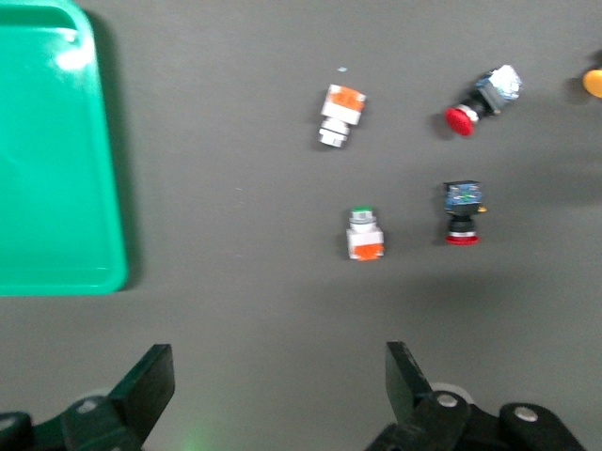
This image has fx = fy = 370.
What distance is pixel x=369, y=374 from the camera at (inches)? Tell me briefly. Pixel x=369, y=374 sits 20.5 in from the camera.
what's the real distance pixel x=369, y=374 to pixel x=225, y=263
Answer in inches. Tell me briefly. From pixel x=369, y=374 to pixel x=225, y=263 it is 10.2 in.
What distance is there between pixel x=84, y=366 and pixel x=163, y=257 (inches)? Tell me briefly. The distance separating pixel x=84, y=366 and pixel x=163, y=257 is roughly 8.3 in.
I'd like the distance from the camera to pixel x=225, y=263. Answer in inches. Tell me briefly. Pixel x=225, y=263 lies at roughly 18.6 in from the camera.
